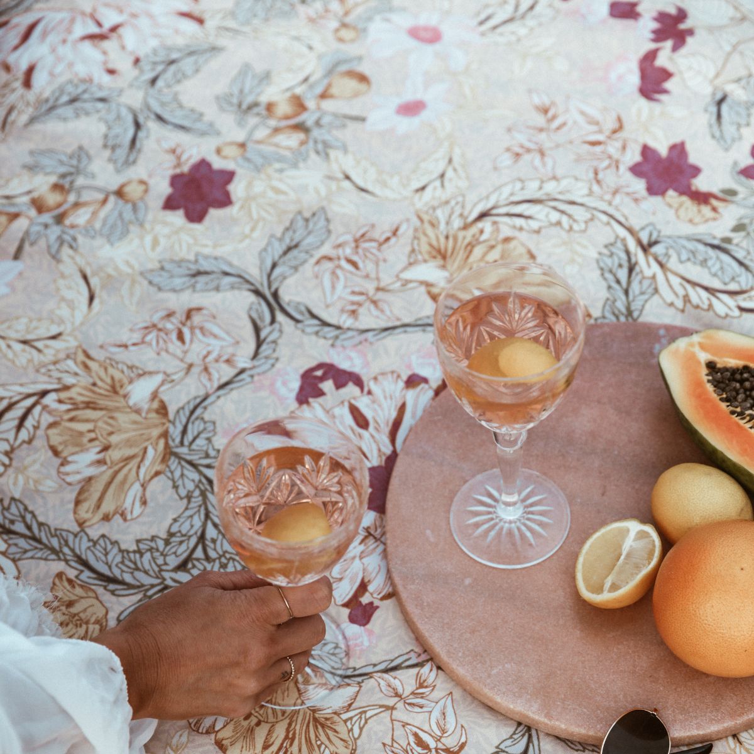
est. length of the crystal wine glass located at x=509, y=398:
0.161 m
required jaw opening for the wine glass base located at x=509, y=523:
0.065 m
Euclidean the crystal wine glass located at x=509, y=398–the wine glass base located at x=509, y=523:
0.113 m
